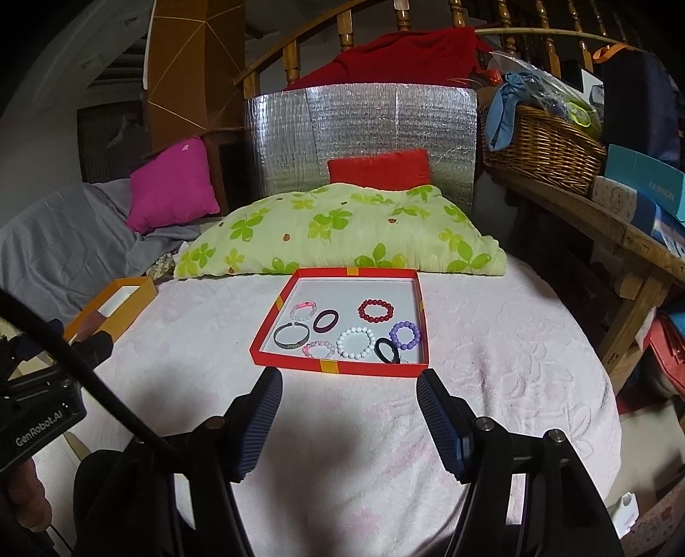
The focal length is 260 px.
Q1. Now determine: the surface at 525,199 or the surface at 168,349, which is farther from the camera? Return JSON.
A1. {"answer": "surface at 525,199"}

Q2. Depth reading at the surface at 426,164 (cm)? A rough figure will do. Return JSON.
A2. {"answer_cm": 94}

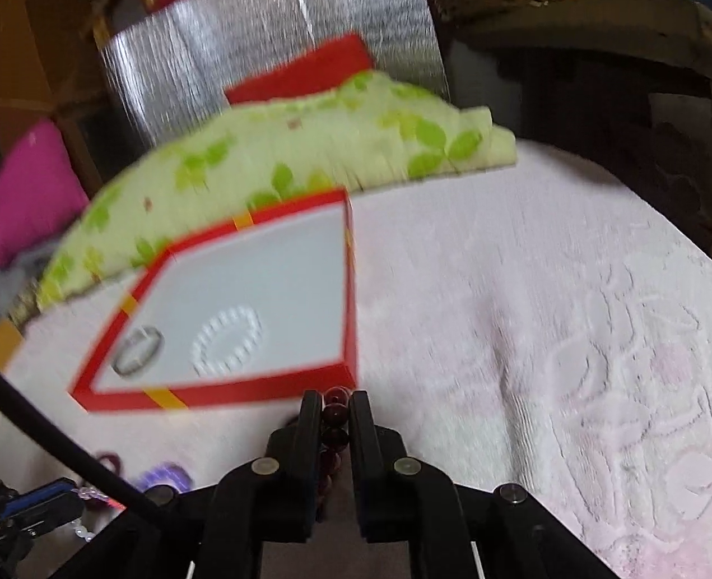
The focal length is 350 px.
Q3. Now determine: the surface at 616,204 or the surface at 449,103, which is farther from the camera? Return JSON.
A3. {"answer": "surface at 449,103"}

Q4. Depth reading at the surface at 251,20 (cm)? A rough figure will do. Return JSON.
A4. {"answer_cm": 72}

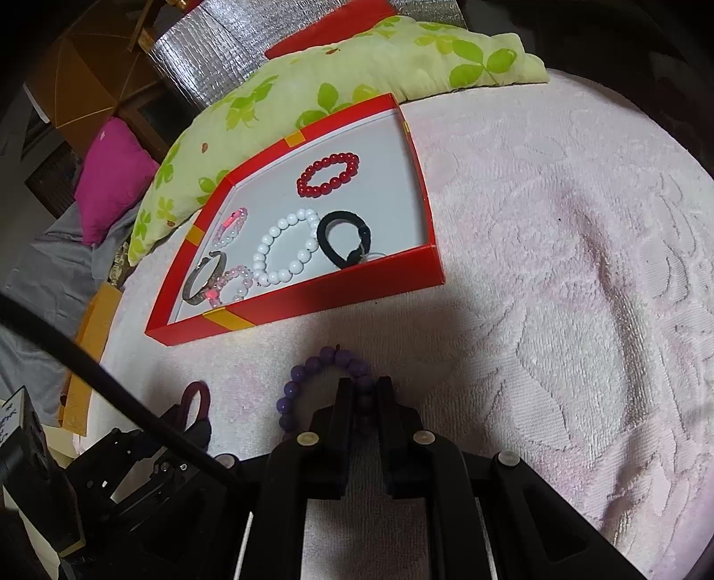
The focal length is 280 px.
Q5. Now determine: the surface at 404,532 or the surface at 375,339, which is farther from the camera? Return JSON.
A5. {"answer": "surface at 375,339"}

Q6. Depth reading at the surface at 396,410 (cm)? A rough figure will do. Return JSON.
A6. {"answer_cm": 9}

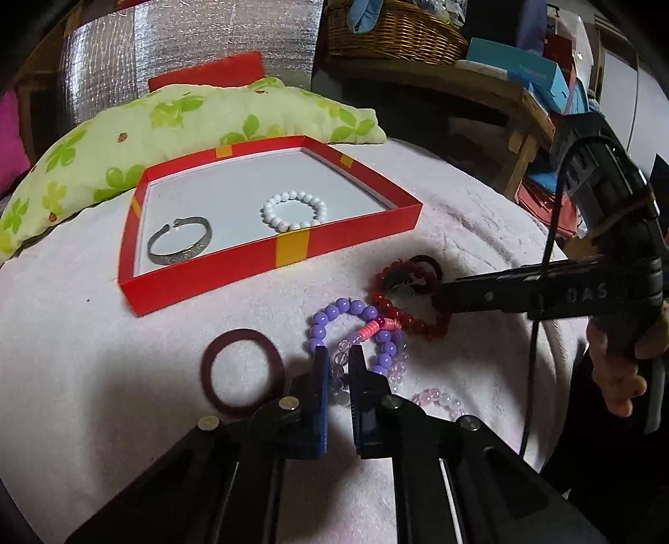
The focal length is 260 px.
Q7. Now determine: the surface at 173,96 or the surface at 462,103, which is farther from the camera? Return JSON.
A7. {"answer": "surface at 462,103"}

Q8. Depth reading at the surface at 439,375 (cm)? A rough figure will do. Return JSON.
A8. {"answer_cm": 14}

